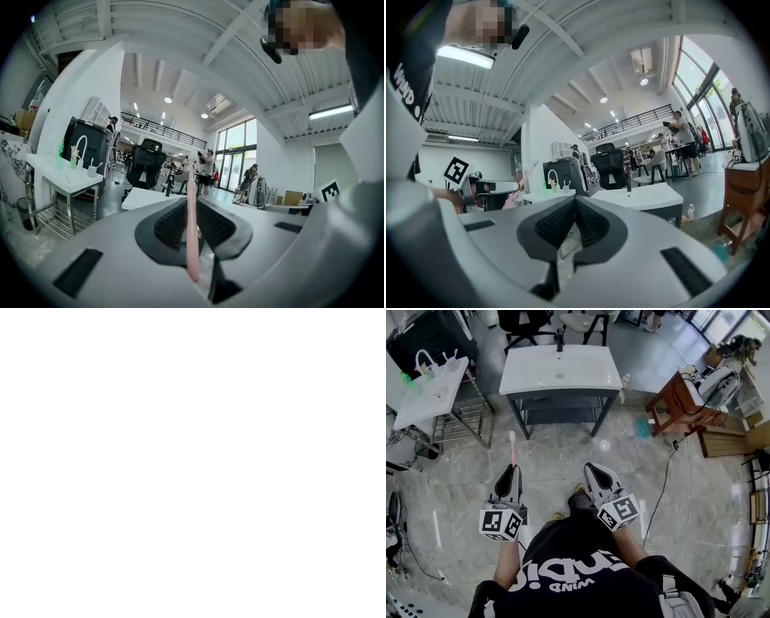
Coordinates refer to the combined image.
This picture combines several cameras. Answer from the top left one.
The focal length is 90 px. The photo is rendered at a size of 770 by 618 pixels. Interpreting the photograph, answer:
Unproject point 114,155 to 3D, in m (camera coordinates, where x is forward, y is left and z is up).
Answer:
(1.909, 1.942, -0.055)

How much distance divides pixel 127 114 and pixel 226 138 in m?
7.104

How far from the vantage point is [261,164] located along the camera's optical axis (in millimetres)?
3221

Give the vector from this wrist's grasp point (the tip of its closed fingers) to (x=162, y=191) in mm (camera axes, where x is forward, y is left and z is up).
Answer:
(1458, 530, -658)

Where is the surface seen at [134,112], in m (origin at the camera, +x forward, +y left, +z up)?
(5.603, 4.068, 2.934)

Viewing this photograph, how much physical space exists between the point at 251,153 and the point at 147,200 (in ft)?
16.346

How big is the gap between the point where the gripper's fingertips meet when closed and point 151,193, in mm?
892

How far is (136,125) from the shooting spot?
5443 mm

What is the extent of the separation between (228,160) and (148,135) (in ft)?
17.769

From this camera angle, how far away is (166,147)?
6.464m

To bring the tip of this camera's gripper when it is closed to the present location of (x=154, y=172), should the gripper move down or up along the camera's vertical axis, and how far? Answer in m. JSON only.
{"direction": "down", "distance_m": 0.257}

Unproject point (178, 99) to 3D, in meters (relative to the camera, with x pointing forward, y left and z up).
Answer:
(5.945, 0.902, 3.891)

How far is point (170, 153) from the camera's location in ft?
22.815

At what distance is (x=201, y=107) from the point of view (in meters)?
6.042

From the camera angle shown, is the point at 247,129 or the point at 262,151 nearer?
the point at 262,151

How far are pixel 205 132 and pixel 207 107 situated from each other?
2.023 m

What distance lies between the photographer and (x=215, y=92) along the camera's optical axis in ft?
15.269

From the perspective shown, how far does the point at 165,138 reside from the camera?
19.573 feet

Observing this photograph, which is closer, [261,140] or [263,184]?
[263,184]

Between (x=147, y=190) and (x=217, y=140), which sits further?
(x=217, y=140)

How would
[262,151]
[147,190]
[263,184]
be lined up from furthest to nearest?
[262,151] > [263,184] > [147,190]

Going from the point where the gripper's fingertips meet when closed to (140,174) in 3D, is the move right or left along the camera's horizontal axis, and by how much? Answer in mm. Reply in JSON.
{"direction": "left", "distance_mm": 760}

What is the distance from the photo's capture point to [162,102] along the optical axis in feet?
18.870

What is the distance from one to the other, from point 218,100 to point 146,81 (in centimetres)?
474.3

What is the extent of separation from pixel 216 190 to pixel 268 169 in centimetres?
278.7

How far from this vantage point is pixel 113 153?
1.864m

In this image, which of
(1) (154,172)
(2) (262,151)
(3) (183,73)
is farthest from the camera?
(3) (183,73)
